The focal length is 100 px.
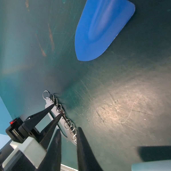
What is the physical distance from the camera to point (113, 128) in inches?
7.63

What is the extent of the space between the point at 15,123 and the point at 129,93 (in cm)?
21.9

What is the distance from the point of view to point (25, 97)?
15.19 inches

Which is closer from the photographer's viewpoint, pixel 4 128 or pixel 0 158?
pixel 0 158

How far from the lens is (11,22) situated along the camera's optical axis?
0.787 ft

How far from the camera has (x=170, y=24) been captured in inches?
4.19

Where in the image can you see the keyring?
(62,122)

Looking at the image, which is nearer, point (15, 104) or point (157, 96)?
point (157, 96)

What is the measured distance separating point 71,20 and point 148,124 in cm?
18.7

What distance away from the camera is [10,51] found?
31.1 centimetres

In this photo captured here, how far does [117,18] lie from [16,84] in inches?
17.94

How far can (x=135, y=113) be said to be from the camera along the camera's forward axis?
0.530 feet

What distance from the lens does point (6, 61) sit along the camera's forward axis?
14.53 inches

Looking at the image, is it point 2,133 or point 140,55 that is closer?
point 140,55

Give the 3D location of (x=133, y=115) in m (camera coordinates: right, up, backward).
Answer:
(0.069, -0.041, -0.164)

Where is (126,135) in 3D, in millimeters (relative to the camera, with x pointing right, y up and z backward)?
(66, -78, -185)

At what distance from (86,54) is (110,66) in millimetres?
43

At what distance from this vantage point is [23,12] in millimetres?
200
